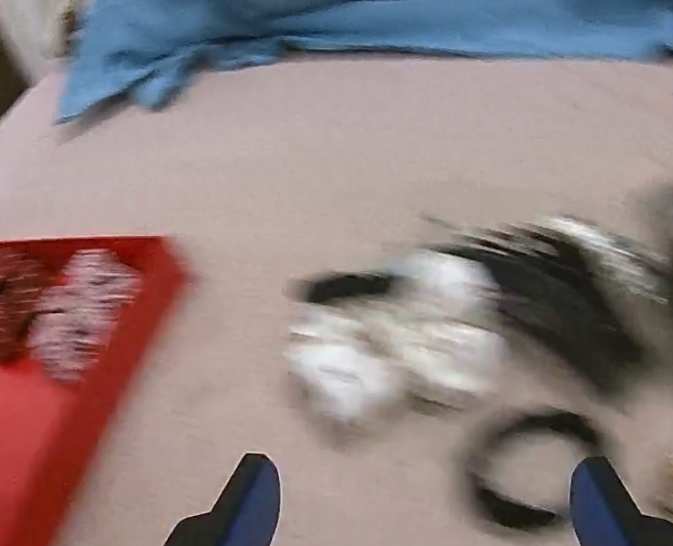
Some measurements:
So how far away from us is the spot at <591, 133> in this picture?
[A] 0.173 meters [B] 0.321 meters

B

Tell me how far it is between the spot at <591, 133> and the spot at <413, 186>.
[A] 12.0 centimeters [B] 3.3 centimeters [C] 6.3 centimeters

A

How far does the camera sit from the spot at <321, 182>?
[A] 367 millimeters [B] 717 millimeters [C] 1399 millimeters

A

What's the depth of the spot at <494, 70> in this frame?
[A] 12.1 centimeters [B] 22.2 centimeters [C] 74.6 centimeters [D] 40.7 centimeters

D

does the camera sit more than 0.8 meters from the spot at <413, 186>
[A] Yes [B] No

B

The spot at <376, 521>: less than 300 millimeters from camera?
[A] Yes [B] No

A

